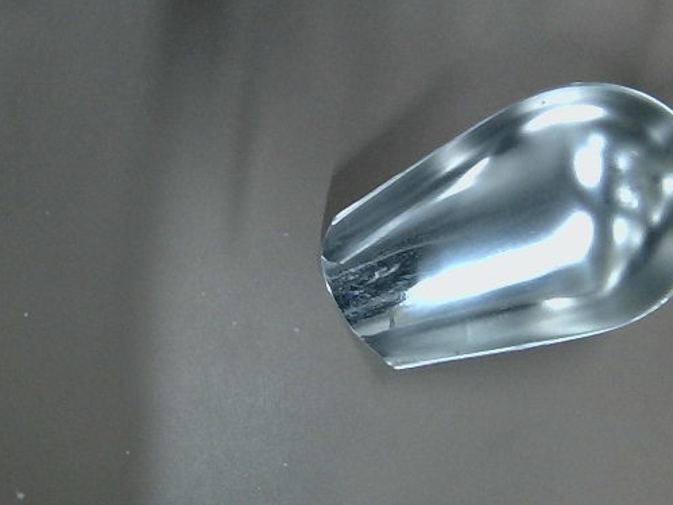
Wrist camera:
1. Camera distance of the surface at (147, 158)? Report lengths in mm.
252 mm
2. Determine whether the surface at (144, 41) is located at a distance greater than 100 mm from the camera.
Yep
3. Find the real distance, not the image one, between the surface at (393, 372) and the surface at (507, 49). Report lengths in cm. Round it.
15 cm
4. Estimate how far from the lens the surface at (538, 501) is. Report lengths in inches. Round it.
12 in
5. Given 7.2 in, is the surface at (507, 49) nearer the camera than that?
Nope
